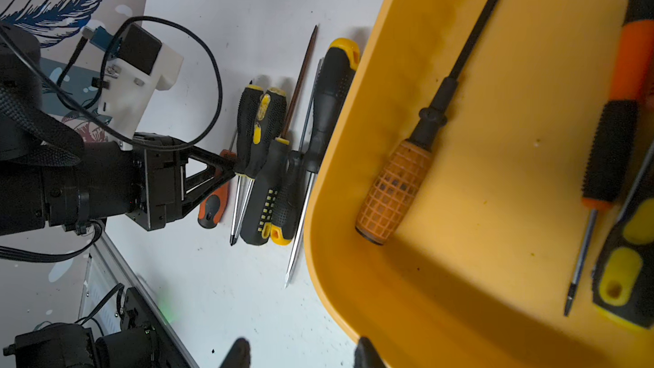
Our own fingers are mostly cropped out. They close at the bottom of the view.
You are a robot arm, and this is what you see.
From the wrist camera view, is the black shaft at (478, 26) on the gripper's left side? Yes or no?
no

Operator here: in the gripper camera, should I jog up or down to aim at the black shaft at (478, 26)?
up

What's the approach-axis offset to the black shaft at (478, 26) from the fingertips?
13.7 cm

